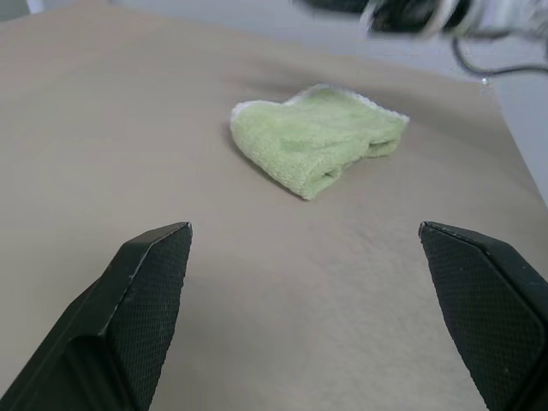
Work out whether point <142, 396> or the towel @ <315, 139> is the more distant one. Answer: The towel @ <315, 139>.
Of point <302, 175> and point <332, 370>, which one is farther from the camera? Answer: Point <302, 175>.
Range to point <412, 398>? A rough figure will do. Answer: 17 cm.
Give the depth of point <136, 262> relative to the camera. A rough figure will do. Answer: 7 cm.
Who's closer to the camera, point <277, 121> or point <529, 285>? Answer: Point <529, 285>.
